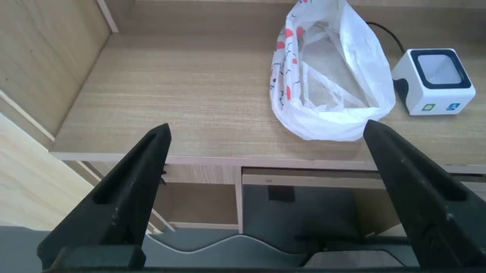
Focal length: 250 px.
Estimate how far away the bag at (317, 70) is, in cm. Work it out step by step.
Physical size ~ 20.4 cm
Edges: (272, 70), (389, 70)
Size in pixels = 389 - 272 = 117 px
Distance from the camera = focal length * physical size / size in pixels = 250 * 20.4 / 117 = 43.6 cm
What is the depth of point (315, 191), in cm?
111.6
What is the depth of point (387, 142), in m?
0.110
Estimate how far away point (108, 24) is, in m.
0.560
